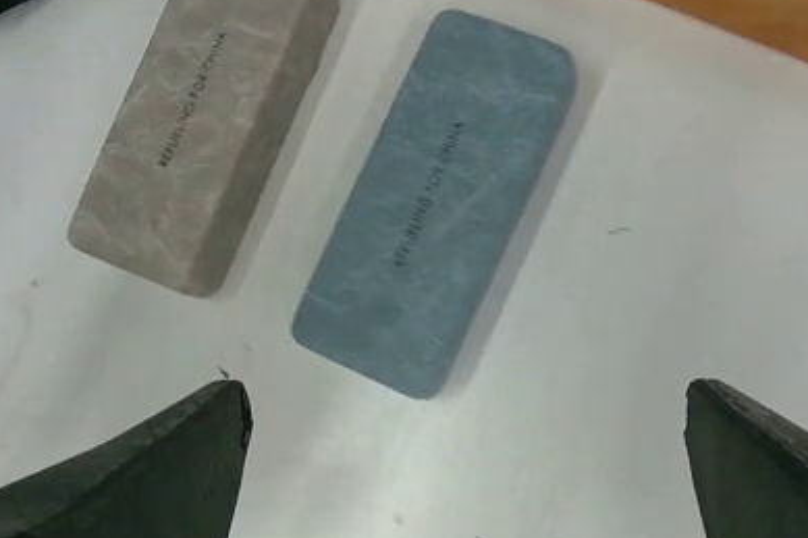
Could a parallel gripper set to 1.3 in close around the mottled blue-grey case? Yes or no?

No.

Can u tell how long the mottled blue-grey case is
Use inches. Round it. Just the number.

6

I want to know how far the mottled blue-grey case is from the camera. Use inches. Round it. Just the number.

13

